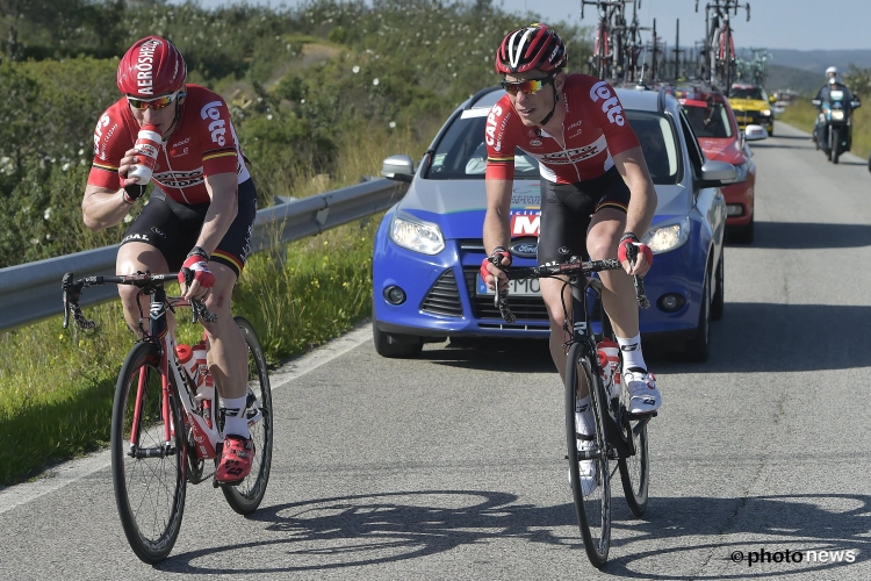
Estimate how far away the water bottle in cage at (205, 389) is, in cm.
958.8
